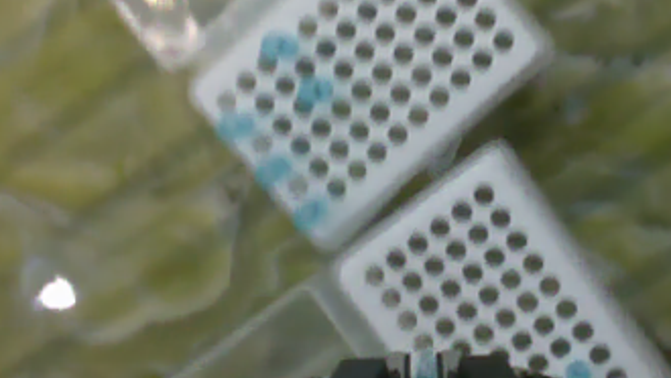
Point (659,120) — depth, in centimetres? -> ~37.8 cm.
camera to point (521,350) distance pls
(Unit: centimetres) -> ~34.8 cm.
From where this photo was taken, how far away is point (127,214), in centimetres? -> ~43.0 cm.
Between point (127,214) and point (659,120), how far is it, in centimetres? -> ~23.9 cm.
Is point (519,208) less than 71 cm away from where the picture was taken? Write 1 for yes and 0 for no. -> 1
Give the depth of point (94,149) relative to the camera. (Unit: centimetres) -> ~42.8 cm.
